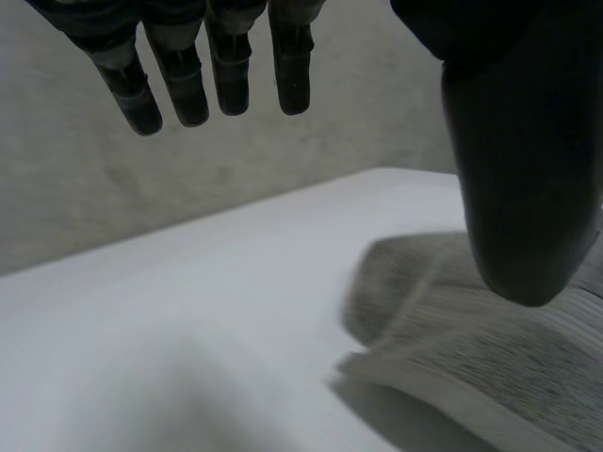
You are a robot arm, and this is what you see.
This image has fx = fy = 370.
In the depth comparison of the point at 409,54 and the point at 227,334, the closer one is the point at 227,334.
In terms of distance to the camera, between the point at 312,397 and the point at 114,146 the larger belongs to the point at 114,146.
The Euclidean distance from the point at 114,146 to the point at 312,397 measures 51.8 centimeters.
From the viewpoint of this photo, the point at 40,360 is 32.2 centimeters away.
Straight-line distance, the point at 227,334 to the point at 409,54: 89.9 centimeters.
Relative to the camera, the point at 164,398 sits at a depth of 26.1 centimeters.
